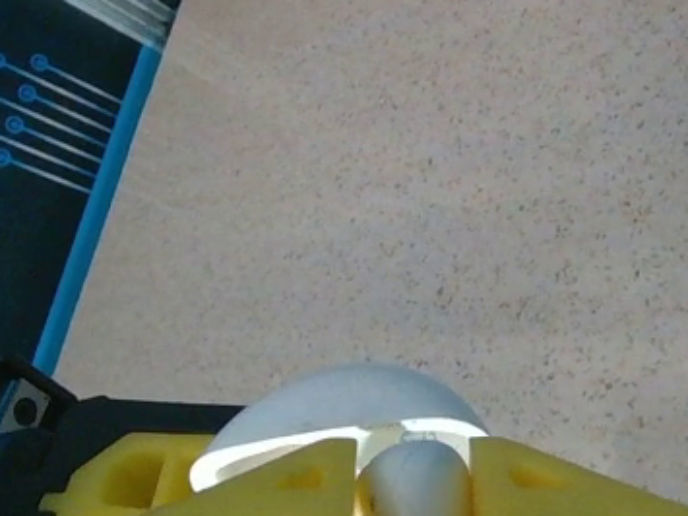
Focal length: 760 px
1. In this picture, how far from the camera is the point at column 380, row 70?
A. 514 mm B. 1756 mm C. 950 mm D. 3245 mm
A
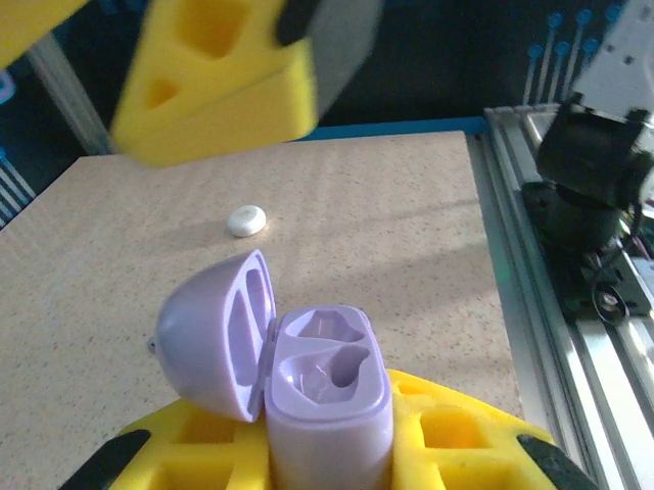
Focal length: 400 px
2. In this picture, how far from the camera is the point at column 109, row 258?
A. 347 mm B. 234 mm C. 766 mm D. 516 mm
D
